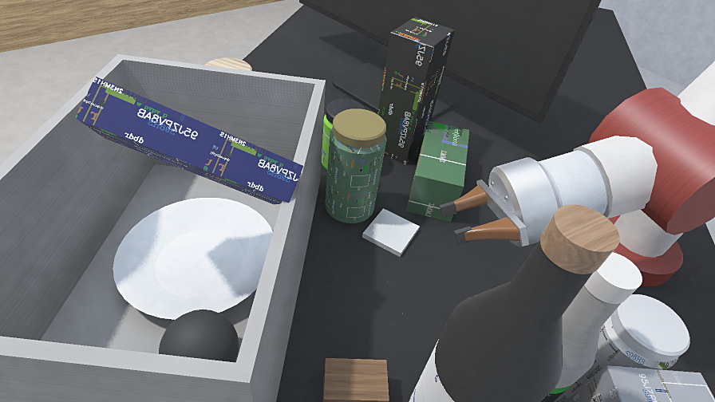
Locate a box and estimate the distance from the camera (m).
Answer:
[439, 170], 0.586 m

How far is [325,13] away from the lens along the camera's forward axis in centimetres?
88.8

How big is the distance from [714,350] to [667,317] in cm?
24.6

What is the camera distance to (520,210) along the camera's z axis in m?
0.347

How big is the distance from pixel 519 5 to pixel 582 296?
1.573 ft

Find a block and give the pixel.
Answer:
(355, 380)

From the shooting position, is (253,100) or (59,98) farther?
(59,98)

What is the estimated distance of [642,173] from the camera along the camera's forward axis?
1.128 ft

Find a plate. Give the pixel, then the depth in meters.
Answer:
(192, 258), 0.520 meters

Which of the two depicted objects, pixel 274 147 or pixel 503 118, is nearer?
pixel 274 147

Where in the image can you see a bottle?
(519, 319)

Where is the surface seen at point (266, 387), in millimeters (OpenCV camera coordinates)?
(-72, 147, 336)

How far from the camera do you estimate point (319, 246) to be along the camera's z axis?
562 mm

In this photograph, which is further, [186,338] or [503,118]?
[503,118]

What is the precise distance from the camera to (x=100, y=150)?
1.630 ft

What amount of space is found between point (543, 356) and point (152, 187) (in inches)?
21.50

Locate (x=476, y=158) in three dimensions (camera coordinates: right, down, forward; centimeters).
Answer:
(20.5, -7.4, 73.4)

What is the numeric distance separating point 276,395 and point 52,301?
257mm

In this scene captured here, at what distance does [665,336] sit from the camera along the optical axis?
338mm

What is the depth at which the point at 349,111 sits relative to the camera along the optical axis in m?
0.529

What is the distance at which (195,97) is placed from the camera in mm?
552
